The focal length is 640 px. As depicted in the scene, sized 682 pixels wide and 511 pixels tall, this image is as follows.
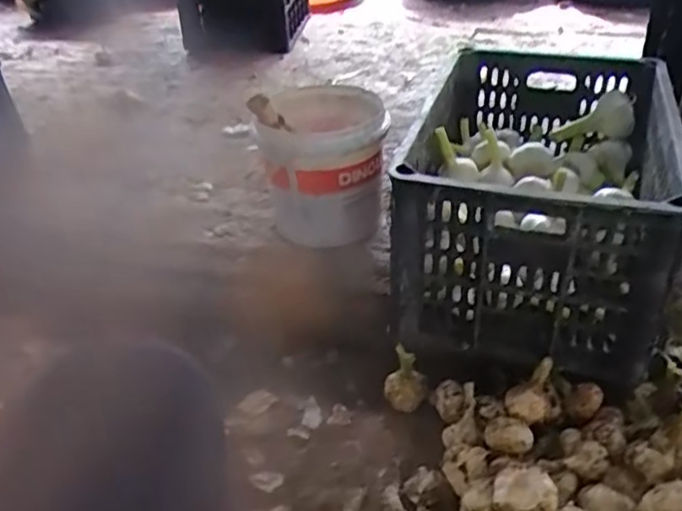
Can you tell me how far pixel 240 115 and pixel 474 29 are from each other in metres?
0.722

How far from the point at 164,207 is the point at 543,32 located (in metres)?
1.086

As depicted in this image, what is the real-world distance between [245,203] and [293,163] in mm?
240

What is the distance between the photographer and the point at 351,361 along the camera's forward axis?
0.876m

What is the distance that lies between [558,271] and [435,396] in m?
0.230

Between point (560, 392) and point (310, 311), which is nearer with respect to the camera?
point (560, 392)

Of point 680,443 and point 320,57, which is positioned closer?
point 680,443

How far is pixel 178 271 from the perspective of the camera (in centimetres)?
112.4

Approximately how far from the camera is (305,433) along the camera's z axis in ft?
2.625

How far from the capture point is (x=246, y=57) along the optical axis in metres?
1.782

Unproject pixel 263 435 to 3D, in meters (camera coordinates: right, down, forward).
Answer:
(-0.098, 0.229, 0.819)

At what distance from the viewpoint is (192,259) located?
3.609 ft

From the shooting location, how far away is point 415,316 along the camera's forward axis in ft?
2.455

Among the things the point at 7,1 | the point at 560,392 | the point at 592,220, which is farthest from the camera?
the point at 7,1

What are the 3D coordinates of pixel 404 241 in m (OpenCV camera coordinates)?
(0.069, -0.015, 0.698)

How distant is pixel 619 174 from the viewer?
2.912 feet

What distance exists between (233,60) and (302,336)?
967mm

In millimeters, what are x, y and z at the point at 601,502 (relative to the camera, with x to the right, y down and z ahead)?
(255, 241, 622)

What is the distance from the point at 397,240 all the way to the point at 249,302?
50.3 centimetres

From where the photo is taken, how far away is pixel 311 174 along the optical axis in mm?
896

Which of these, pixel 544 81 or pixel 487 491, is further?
pixel 544 81

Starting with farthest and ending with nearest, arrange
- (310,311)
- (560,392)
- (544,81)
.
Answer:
(310,311), (544,81), (560,392)

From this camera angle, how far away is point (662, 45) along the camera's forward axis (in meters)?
1.038
